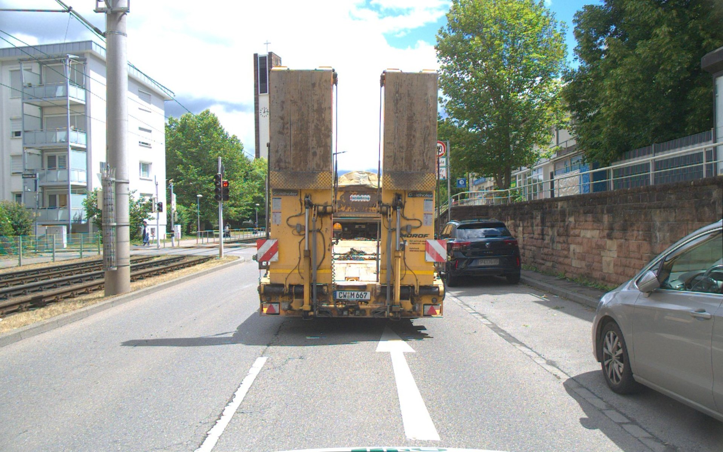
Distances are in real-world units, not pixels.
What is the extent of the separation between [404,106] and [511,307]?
460 cm

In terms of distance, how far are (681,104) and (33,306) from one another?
16233mm

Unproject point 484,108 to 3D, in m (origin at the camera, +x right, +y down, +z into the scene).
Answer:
(4.48, -4.16, 23.29)

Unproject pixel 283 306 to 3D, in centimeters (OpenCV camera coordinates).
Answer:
(-116, 110, 840)

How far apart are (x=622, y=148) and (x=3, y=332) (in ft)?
51.4

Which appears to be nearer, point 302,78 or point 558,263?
point 302,78

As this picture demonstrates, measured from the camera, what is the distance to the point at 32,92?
4312 centimetres

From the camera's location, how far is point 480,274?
1456 cm

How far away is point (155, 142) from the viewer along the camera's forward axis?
5288 cm

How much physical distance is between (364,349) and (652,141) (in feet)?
40.2

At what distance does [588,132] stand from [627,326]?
1497 cm

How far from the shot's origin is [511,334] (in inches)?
326

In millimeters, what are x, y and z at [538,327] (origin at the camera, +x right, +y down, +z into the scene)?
(2528, 1474, 8970)

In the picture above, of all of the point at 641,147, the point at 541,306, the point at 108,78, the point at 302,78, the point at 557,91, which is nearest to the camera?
the point at 302,78

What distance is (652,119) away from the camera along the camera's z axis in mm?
16377

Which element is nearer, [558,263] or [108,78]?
[108,78]

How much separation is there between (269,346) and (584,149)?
14.1m

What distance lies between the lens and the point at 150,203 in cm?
4485

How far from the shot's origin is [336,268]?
9.09 m

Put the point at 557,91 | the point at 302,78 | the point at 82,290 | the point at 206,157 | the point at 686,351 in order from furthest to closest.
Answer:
the point at 206,157 → the point at 557,91 → the point at 82,290 → the point at 302,78 → the point at 686,351

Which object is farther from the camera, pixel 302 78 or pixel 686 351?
pixel 302 78

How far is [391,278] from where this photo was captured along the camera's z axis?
8.11 m

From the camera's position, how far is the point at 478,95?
1030 inches
